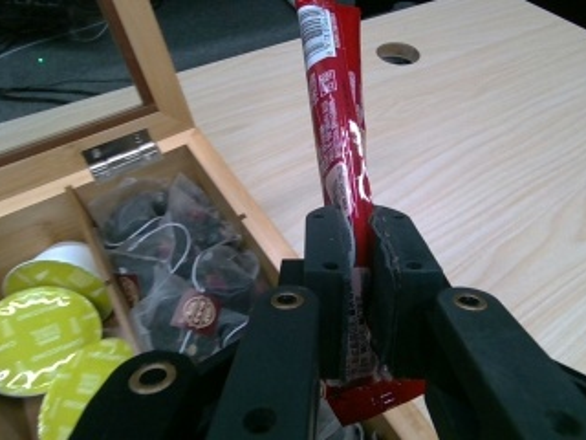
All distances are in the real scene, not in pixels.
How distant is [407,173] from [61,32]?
6.920 ft

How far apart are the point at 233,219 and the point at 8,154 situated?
0.408 ft

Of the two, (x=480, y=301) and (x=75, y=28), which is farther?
(x=75, y=28)

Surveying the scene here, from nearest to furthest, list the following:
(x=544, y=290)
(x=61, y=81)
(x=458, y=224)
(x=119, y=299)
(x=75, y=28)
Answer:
(x=119, y=299), (x=544, y=290), (x=458, y=224), (x=61, y=81), (x=75, y=28)

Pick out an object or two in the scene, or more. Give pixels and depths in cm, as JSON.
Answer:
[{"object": "long red stick packet", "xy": [336, 129], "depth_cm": 11.4}]

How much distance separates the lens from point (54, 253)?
0.22 m

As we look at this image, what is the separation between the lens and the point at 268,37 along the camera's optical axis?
6.157 ft

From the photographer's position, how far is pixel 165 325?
18.2 cm

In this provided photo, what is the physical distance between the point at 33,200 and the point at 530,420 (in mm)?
244

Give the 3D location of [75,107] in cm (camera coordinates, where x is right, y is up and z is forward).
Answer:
(-20.7, 10.8, 39.4)

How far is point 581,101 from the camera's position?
388 millimetres

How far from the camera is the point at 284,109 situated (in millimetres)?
389

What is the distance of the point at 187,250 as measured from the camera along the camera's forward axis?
21.5 cm

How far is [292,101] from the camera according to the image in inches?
15.63

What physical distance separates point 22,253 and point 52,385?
0.08m

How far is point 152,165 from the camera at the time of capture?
0.796ft

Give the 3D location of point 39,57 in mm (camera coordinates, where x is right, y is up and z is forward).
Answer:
(-1071, 687, 1752)

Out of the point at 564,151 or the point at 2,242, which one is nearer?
the point at 2,242
